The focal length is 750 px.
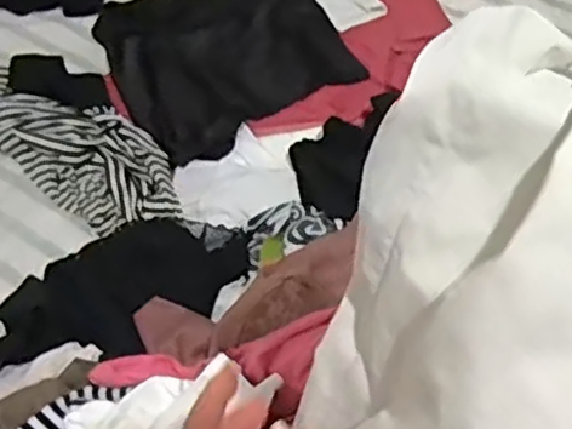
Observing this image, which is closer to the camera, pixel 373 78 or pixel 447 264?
pixel 447 264

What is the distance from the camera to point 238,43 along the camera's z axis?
3.561 feet

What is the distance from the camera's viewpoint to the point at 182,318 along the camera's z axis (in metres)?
0.903

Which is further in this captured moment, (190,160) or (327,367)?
(190,160)

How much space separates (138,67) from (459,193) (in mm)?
899

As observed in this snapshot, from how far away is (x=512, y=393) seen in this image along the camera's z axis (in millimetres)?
263

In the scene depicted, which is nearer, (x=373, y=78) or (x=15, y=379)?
(x=15, y=379)

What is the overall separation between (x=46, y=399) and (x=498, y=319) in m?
0.682

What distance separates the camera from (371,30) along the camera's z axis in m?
1.209

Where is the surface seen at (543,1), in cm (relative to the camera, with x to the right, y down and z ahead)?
(41.2, -33.9, 121.6)

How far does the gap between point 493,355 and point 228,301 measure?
721 mm

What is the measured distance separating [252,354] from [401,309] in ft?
1.581

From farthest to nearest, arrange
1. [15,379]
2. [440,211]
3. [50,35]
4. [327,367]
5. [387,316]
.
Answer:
[50,35] > [15,379] > [327,367] > [387,316] > [440,211]

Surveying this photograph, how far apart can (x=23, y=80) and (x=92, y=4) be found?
20.6 centimetres

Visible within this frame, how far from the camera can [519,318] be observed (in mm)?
256

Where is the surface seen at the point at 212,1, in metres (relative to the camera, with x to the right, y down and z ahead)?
(-0.108, -0.312, 1.132)

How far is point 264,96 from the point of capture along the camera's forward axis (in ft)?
3.461

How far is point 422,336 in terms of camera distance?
0.972 ft

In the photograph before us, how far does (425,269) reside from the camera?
29.6cm

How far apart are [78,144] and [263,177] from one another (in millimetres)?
263

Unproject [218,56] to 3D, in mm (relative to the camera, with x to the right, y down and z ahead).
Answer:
(-96, -225, 1089)

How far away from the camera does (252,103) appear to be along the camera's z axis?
41.79 inches

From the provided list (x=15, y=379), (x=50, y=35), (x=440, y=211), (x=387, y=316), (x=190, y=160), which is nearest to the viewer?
(x=440, y=211)
